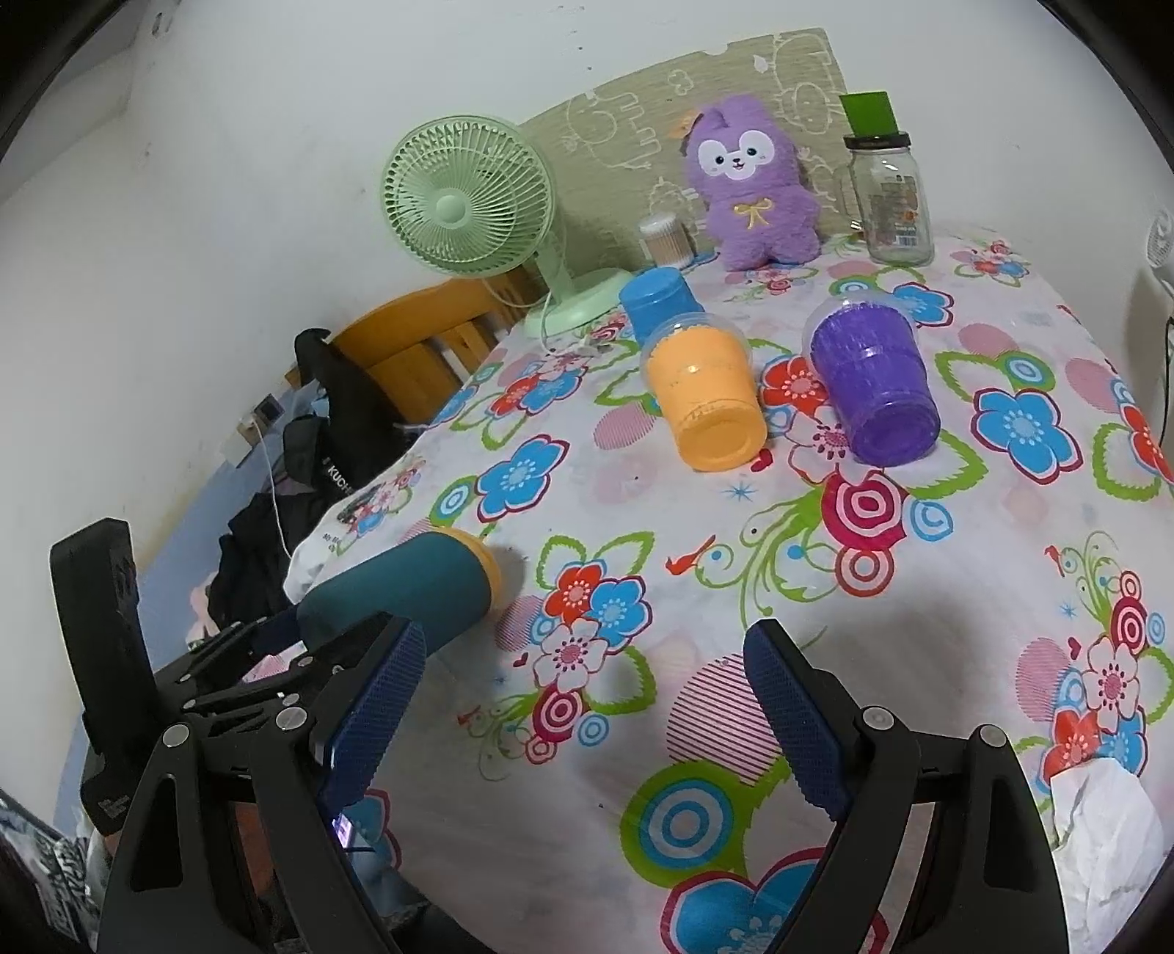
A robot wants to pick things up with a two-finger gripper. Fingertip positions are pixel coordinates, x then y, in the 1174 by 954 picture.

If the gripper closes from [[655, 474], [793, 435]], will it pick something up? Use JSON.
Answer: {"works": false, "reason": "slips"}

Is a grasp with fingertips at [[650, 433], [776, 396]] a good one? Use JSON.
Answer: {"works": true}

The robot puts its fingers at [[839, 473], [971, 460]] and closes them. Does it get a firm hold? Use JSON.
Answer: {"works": false, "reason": "misses"}

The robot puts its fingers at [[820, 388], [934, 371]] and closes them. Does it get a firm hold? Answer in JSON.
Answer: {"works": true}

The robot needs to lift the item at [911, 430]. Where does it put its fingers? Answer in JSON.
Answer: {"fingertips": [[808, 382], [938, 363]]}

